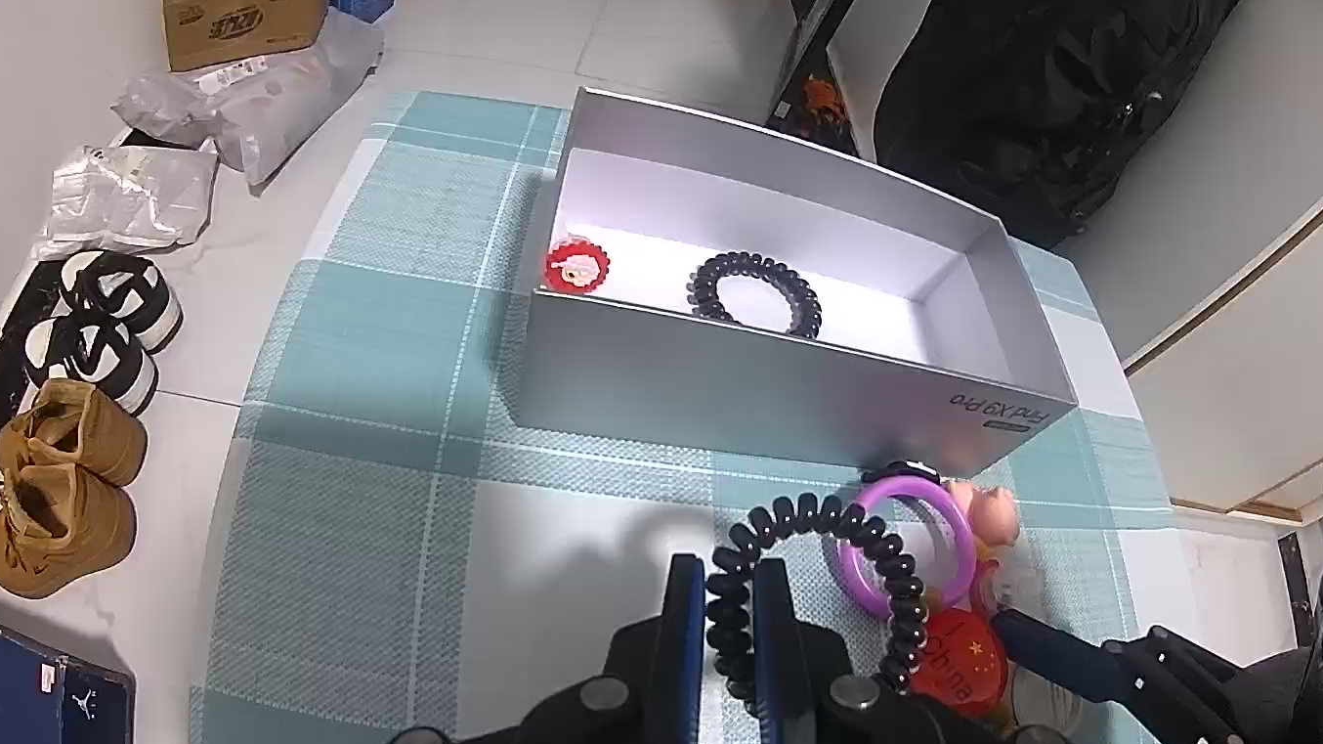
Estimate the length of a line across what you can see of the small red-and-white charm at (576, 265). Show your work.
True span: about 2.3 cm
Edge pixels: (544, 265), (609, 265)
Span in the image = 609 - 544 = 65 px
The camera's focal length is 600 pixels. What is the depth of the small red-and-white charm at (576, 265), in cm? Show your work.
Depth = focal length * true span / span in the image = 600 * 2.3 / 65 = 21.2 cm
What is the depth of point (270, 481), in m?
0.139
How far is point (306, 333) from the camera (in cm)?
16.3
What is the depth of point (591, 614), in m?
0.162
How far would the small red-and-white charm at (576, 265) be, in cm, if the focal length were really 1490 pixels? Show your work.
Depth = focal length * true span / span in the image = 1490 * 2.3 / 65 = 52.7 cm
